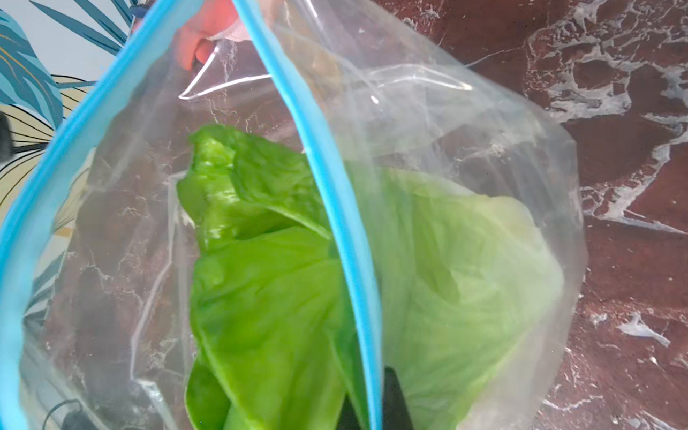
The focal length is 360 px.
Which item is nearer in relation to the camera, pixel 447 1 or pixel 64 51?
pixel 447 1

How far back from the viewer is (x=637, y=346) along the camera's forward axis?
217mm

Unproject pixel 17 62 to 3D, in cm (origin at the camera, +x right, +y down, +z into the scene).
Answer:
(-44.5, -19.8, 51.5)

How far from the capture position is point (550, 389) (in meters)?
0.240

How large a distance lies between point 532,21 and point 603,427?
26.4 centimetres

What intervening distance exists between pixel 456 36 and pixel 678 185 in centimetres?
18.5

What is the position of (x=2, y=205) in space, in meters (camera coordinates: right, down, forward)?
(-0.487, -0.017, 0.558)

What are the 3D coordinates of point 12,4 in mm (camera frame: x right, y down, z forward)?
(-437, -262, 490)

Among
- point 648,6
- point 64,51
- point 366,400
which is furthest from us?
point 64,51

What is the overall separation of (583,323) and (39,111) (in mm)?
711

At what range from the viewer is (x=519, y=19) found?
261 mm

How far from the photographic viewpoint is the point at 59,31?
53.8 centimetres

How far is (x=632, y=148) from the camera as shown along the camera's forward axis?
22.2 centimetres

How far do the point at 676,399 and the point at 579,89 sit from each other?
189mm

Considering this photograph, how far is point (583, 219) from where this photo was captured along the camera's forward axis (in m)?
0.234

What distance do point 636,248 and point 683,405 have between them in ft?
0.279

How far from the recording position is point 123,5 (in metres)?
0.590

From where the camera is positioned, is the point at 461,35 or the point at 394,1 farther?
the point at 394,1

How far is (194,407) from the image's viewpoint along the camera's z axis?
0.117 metres

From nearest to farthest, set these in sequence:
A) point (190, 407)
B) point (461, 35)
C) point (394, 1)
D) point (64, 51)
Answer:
point (190, 407)
point (461, 35)
point (394, 1)
point (64, 51)

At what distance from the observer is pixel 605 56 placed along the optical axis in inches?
9.09

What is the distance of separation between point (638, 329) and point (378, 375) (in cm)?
22.1
